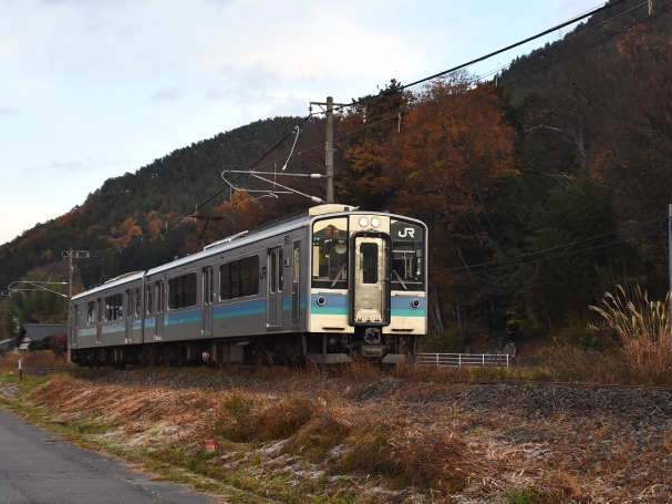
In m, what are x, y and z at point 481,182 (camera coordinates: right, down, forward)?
(6.83, -3.29, 48.14)

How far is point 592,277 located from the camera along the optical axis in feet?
139

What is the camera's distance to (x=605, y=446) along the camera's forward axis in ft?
24.7

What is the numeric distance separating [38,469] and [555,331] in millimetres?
35639

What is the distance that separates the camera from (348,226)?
19207 mm

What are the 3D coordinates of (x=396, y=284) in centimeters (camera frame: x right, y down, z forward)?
(116, 61, 1939)

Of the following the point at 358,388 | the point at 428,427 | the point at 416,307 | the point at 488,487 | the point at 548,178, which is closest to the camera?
the point at 488,487

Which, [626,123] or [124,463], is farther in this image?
[626,123]

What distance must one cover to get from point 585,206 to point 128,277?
20151 mm

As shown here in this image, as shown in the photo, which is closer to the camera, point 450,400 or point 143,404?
point 450,400

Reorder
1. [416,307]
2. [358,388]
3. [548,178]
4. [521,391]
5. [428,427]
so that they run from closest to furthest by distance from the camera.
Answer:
[428,427]
[521,391]
[358,388]
[416,307]
[548,178]

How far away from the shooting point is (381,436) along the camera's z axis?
8.18 metres

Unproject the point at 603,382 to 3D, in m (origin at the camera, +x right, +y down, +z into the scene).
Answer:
(3.17, 1.55, 12.12)

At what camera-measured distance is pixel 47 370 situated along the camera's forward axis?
132 ft

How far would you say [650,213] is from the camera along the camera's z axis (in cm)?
3908

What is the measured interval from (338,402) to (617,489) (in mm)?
6397

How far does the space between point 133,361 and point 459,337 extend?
21.2 meters

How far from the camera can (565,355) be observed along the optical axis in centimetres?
1567

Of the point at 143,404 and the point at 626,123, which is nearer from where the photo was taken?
the point at 143,404

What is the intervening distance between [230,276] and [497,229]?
29.1 meters

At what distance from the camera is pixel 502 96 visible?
55419 millimetres

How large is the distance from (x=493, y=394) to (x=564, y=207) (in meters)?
33.4

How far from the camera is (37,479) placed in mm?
9056
